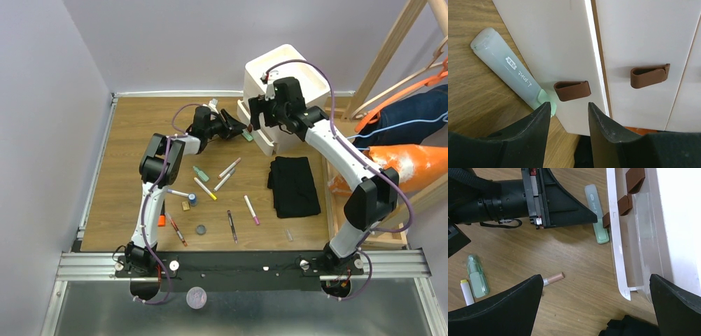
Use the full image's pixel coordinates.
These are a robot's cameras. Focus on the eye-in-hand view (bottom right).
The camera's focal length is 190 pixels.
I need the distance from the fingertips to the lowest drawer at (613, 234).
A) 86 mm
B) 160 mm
B)
